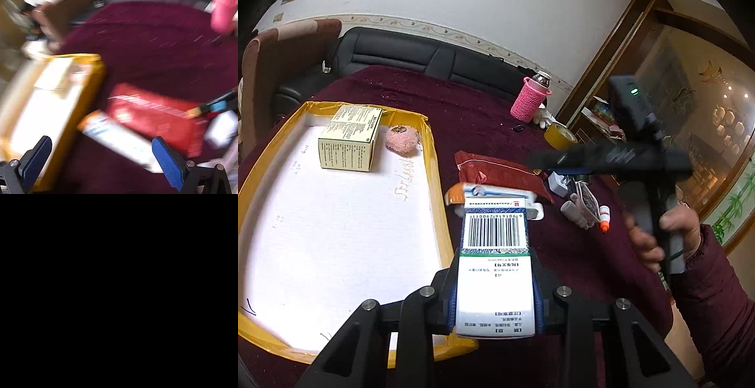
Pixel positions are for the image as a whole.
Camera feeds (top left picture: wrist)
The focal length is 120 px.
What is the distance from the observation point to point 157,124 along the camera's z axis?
0.554 ft

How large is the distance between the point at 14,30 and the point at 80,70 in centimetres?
304.4

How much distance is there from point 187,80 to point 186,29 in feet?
0.626

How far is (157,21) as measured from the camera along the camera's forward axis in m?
0.328

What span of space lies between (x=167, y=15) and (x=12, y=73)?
122.59 inches

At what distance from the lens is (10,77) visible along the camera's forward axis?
6.498 ft

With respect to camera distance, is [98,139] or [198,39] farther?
[198,39]

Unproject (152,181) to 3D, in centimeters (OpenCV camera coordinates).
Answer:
(5.5, 12.3, 14.6)

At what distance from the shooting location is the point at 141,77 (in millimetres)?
243

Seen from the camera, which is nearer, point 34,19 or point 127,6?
point 127,6

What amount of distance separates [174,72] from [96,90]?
167 mm

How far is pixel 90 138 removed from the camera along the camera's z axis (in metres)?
0.207

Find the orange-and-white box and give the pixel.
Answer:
(117, 139)

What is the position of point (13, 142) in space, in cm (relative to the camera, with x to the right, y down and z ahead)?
(-30.8, 13.7, 24.5)

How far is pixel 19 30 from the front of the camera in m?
1.828

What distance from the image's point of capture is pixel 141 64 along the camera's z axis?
25.9 centimetres

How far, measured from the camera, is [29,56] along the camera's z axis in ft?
6.653

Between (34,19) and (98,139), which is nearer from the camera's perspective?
(98,139)
